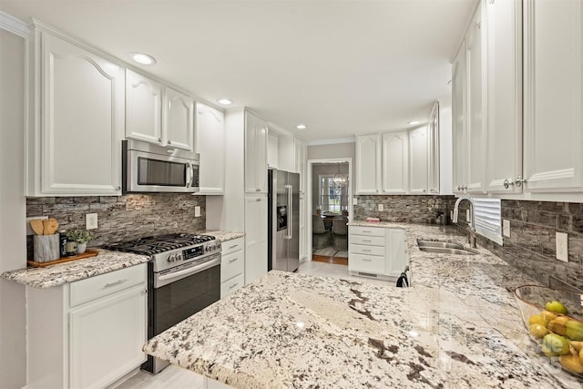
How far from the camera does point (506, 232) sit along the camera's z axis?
1.76 metres

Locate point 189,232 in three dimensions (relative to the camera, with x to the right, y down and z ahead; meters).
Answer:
(-1.18, 0.45, 3.06)

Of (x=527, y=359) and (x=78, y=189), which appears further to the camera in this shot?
(x=78, y=189)

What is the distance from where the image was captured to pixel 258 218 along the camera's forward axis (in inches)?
138

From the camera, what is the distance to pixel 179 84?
8.25ft

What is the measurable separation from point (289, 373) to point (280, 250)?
11.1 feet

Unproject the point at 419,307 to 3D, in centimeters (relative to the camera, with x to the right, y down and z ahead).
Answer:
(51, 45, 105)

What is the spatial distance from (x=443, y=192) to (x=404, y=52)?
1.56 metres

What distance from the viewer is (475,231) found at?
244 cm

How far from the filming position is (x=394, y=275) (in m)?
4.01

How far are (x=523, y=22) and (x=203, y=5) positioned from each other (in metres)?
1.49

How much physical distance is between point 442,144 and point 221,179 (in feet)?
8.14

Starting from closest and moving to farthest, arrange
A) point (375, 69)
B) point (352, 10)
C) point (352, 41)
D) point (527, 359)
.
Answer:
point (527, 359), point (352, 10), point (352, 41), point (375, 69)

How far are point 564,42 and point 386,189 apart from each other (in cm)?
382

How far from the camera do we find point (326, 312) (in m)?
0.98

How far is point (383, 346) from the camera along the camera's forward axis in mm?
759

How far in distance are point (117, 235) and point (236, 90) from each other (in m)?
1.76

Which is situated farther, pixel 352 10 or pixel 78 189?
pixel 78 189

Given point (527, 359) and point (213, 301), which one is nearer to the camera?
point (527, 359)

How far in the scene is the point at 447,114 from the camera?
276 cm

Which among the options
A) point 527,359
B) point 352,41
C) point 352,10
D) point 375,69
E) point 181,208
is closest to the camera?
point 527,359

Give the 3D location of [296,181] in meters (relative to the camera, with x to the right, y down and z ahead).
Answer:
(0.09, -0.22, 4.58)

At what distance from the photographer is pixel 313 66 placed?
2.16 m
